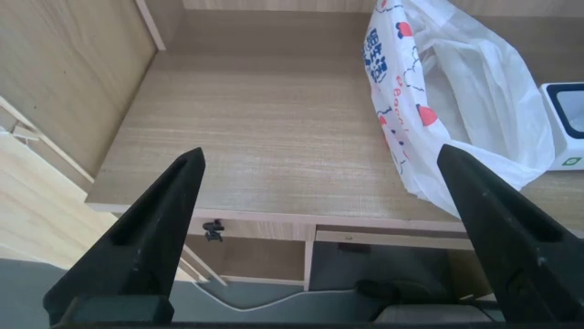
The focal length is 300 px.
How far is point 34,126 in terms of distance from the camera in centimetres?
31.8

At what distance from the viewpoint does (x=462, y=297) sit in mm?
849

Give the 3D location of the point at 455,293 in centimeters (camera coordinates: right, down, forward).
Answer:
(48.8, 36.1, 88.0)

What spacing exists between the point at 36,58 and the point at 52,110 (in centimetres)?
5.5

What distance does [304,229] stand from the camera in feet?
1.40

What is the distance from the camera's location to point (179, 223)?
10.3 cm

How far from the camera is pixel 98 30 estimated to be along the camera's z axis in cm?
39.1

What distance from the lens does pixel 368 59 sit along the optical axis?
0.42 m

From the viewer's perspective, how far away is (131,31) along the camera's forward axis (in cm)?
45.7

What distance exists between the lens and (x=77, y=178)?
386 mm

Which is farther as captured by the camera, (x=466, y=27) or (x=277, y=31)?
(x=277, y=31)

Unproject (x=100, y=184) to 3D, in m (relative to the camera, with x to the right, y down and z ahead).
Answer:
(-0.241, 0.017, 0.383)

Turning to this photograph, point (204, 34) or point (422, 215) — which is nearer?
point (422, 215)

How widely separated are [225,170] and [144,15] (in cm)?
29.3

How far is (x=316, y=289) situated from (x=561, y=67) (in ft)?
2.53

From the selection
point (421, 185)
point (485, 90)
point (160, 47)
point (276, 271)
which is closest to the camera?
point (421, 185)

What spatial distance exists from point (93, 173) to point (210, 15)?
364mm

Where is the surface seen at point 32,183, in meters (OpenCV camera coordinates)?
(-0.338, 0.016, 0.394)

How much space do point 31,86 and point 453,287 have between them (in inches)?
41.52

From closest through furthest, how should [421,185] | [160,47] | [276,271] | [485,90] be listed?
[421,185] < [485,90] < [160,47] < [276,271]

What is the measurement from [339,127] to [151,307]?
38.8 centimetres

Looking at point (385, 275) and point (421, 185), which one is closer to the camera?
point (421, 185)

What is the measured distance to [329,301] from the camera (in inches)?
35.31
